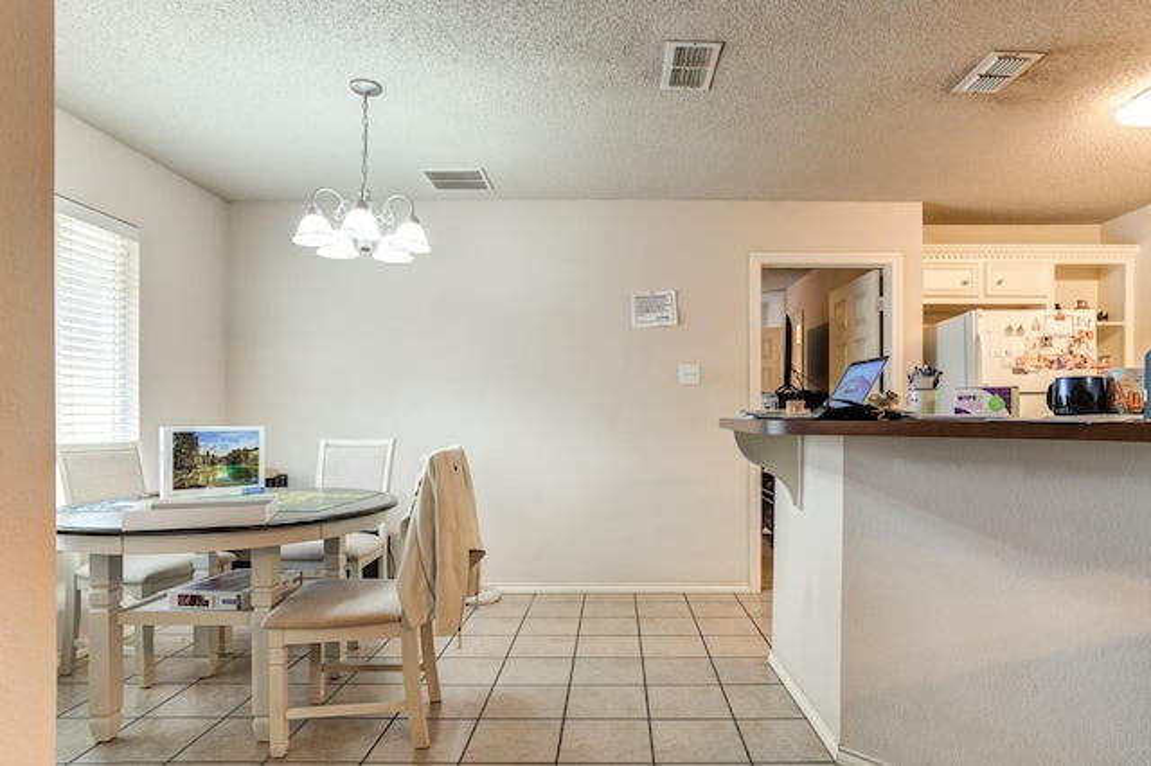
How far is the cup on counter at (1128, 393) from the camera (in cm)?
195.7
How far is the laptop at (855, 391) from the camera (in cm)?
188.6
